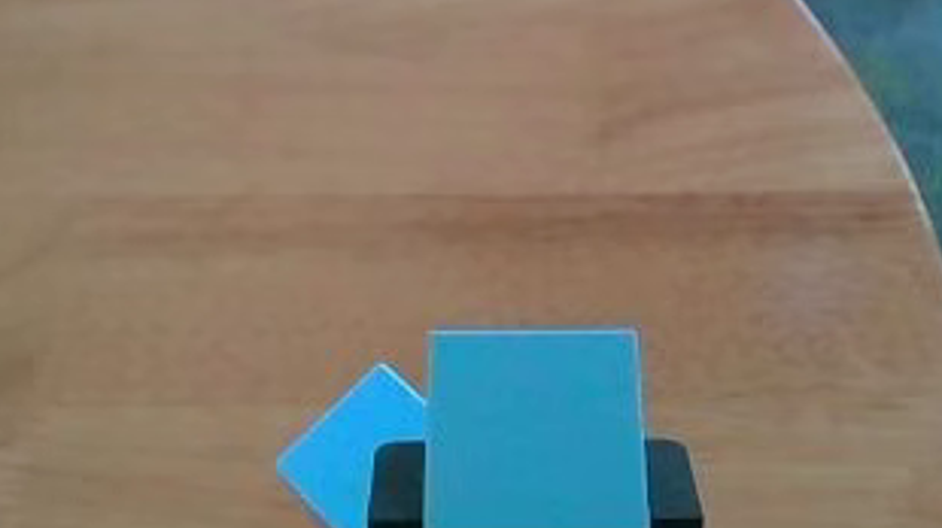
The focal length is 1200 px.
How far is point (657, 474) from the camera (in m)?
0.17
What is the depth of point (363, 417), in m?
0.24
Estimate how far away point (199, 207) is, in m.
0.34
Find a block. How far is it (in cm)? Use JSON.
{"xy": [536, 450], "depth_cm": 16.4}
